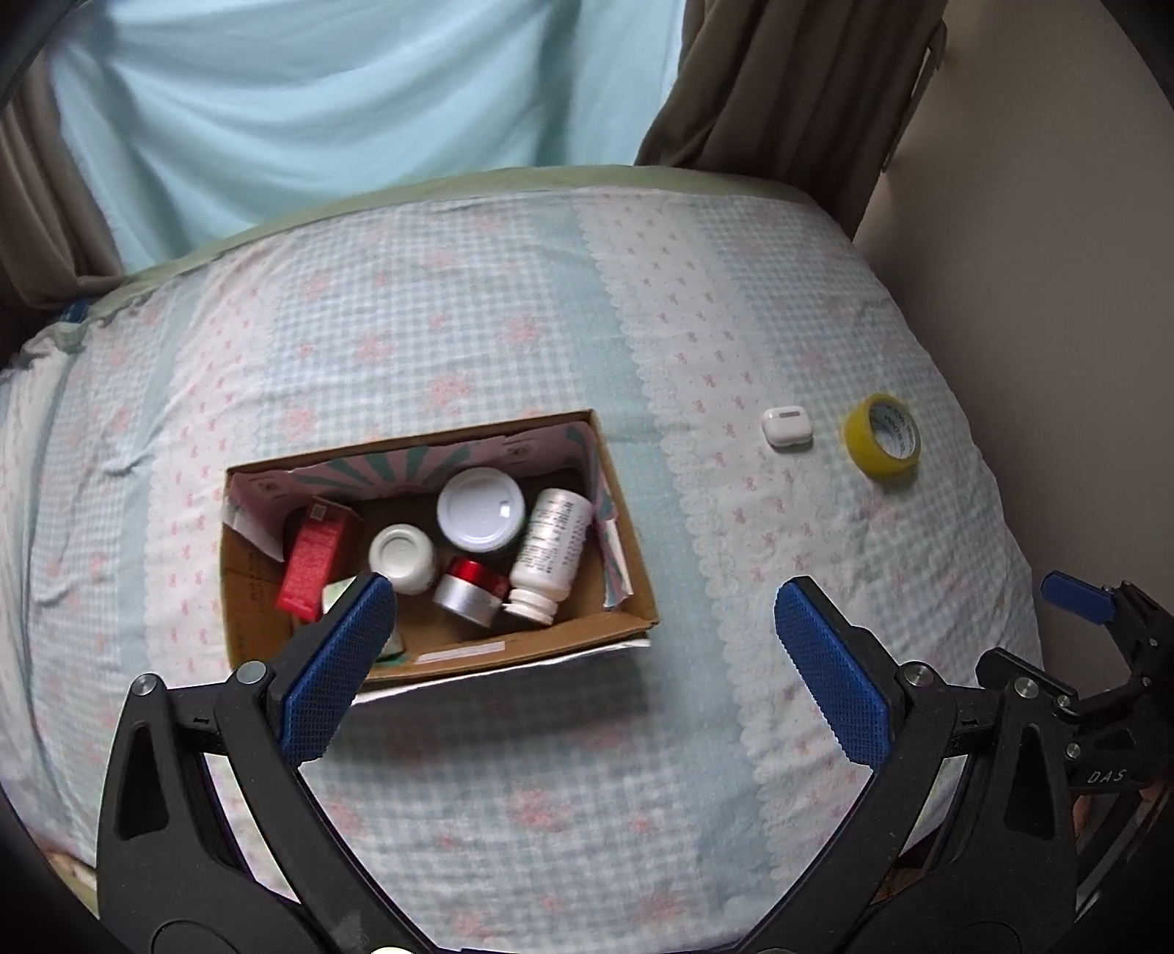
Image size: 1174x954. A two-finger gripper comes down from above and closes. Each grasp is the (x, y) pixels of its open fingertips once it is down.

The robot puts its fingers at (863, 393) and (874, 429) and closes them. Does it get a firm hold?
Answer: Yes

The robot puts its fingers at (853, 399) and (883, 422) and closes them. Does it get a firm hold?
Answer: No

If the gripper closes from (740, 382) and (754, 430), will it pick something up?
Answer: No

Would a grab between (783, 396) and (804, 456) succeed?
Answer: Yes

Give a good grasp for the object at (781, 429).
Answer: [[780, 402], [795, 451]]

